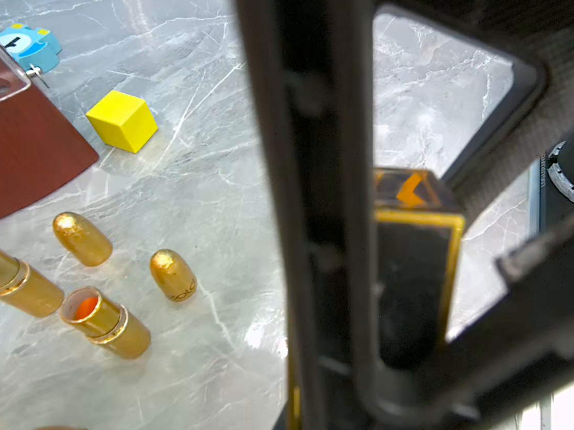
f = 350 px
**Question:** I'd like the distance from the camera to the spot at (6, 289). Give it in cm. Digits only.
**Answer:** 21.2

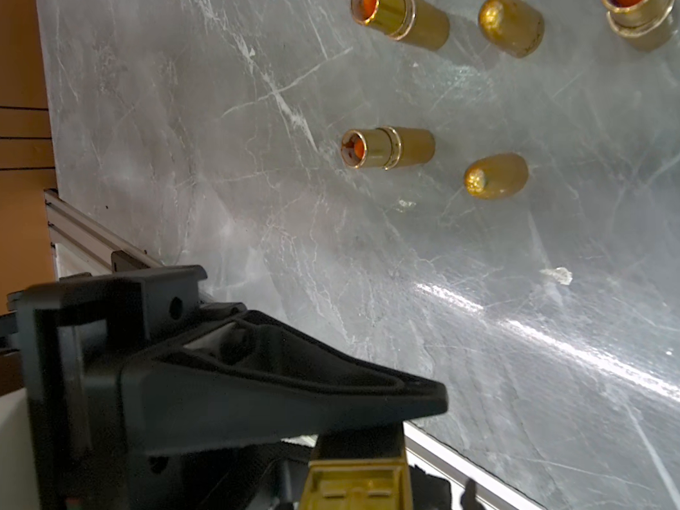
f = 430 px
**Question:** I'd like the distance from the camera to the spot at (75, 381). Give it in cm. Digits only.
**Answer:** 11.3

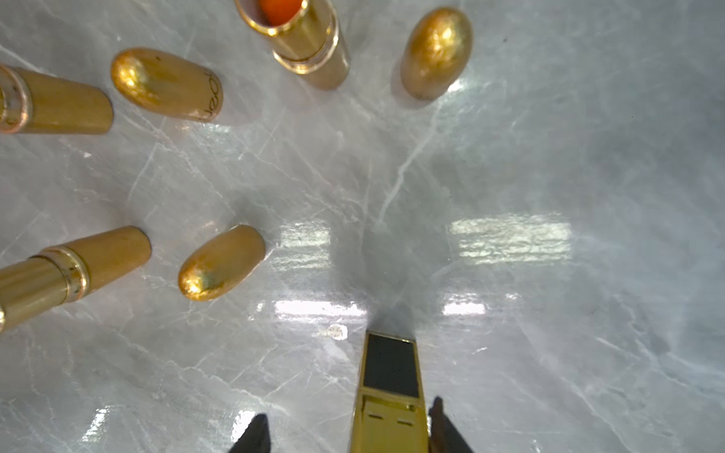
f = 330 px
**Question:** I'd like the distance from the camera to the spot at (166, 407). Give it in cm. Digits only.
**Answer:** 16.1

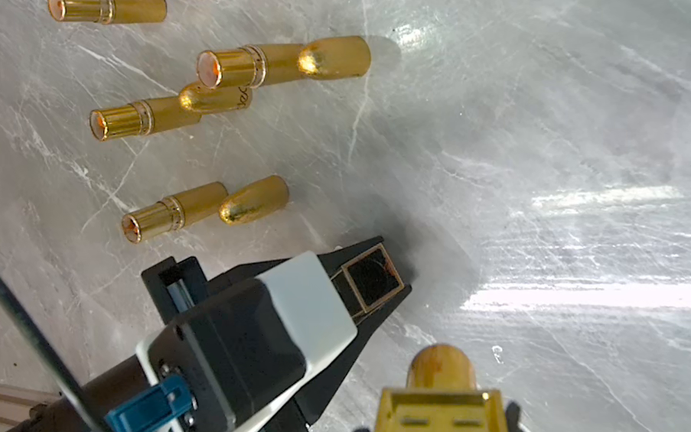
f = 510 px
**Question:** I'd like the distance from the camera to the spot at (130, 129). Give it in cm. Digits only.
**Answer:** 31.5

